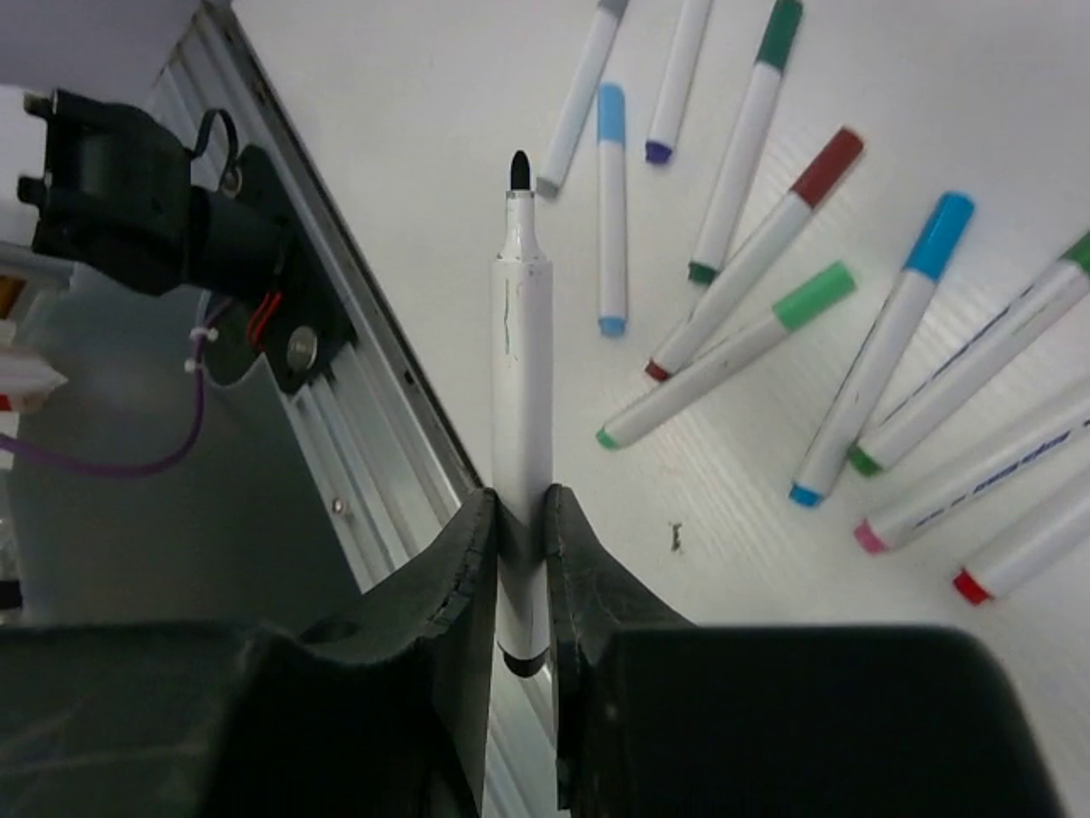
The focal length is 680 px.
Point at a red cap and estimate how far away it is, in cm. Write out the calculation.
Pixel: (842, 152)
Opposite edges: (802, 198), (855, 134)
Size in the image = sqrt((855 - 802)^2 + (198 - 134)^2) = 83 px
Actual size ≈ 3.0 cm
Depth = focal length * actual size / size in the image = 680 * 3.0 / 83 = 24.6 cm
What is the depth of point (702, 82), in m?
0.297
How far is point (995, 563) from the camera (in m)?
0.215
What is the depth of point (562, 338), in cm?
32.4
